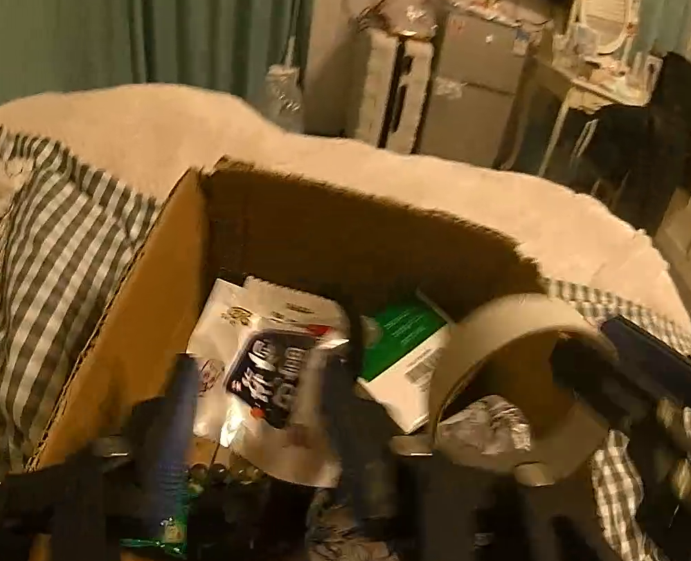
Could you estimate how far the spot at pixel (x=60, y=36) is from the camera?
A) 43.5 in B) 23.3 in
A) 43.5 in
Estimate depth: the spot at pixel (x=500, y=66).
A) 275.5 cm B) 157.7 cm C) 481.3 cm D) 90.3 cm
B) 157.7 cm
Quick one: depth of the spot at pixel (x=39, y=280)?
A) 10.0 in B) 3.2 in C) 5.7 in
A) 10.0 in
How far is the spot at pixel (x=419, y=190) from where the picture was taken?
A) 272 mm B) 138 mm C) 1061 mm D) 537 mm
D) 537 mm
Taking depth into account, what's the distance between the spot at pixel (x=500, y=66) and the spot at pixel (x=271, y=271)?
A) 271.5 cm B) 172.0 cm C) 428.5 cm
B) 172.0 cm
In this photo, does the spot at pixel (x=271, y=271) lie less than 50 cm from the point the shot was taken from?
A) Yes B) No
A) Yes
